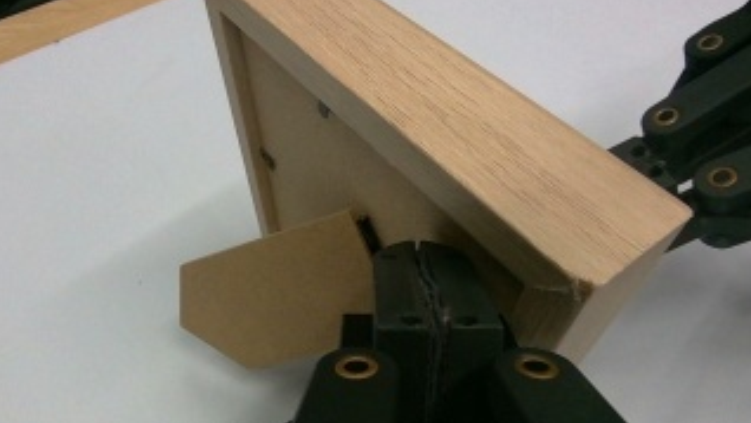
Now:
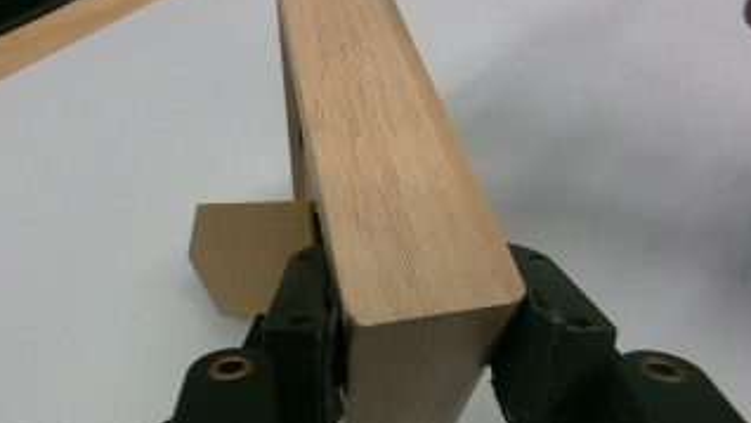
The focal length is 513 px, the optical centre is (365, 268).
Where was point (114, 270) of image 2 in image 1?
[189, 227]
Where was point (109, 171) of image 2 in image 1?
[180, 133]
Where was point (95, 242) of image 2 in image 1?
[169, 199]
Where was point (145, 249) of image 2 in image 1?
[220, 210]
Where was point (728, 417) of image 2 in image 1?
on the gripper
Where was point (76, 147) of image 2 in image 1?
[146, 108]
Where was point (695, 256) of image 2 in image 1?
out of view
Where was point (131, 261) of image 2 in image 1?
[205, 220]
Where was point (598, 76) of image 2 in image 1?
[660, 87]
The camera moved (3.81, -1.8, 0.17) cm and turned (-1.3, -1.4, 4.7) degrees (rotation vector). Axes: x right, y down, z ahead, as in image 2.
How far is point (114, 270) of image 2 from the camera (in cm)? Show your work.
Same point in image 1: (189, 227)
Lens distortion: small
With the camera's turn undone = (189, 227) rotated by (1.3, 1.4, -4.7) degrees = (199, 230)
Parallax in x = 199 - 114 = 85 px
Pixels from centre = 199 - 365 = -166 px
Depth = (focal length * move right - pixels from centre * move ahead) / parallax = (513 * 3.81 - (-166) * 0.17) / 85 = (1954.53 - (-28.22)) / 85 = 1982.75 / 85 = 23.3 cm
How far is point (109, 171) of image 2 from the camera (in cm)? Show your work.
Same point in image 1: (180, 133)
Lens distortion: small
With the camera's turn undone = (180, 133) rotated by (1.3, 1.4, -4.7) degrees = (182, 137)
Parallax in x = 182 - 109 = 73 px
Pixels from centre = 182 - 365 = -183 px
Depth = (focal length * move right - pixels from centre * move ahead) / parallax = (513 * 3.81 - (-183) * 0.17) / 73 = (1954.53 - (-31.11)) / 73 = 1985.64 / 73 = 27.2 cm
